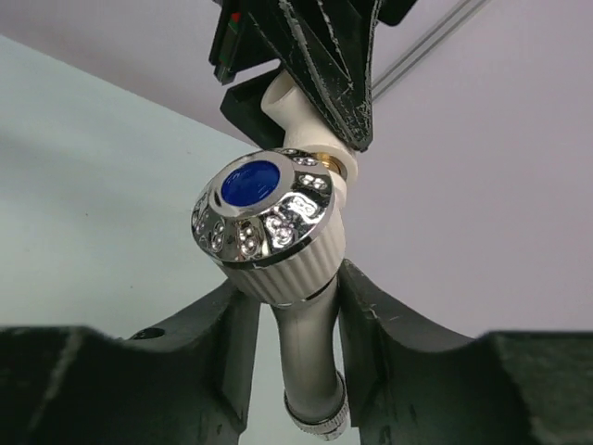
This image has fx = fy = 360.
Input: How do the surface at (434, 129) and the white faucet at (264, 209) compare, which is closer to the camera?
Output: The nearer one is the white faucet at (264, 209).
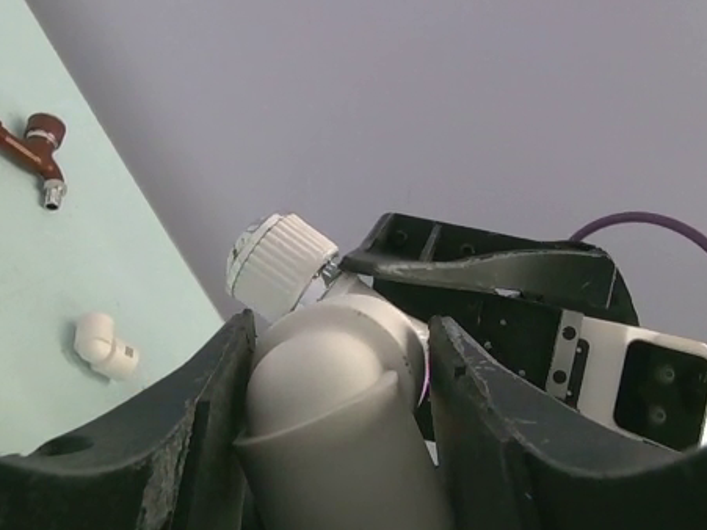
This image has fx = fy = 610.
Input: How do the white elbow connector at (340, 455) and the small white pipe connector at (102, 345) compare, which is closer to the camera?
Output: The nearer one is the white elbow connector.
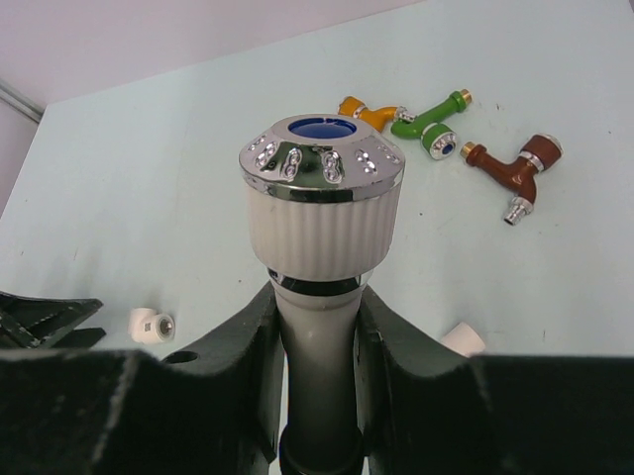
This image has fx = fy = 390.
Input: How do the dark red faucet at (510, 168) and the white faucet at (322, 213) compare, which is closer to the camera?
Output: The nearer one is the white faucet.
